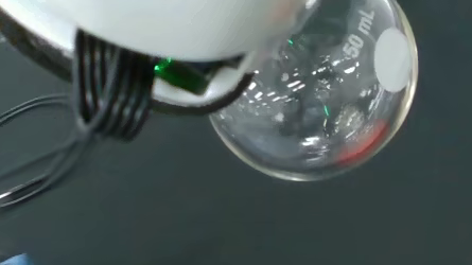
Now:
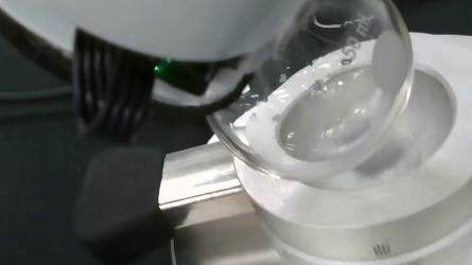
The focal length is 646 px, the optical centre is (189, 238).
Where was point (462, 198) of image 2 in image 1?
out of view
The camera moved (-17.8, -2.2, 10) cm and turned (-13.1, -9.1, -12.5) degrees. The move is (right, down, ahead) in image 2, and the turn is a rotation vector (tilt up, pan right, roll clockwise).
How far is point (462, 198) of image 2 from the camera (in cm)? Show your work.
Same point in image 1: out of view, so can't triangulate
Depth by eye ~ 16.8 cm
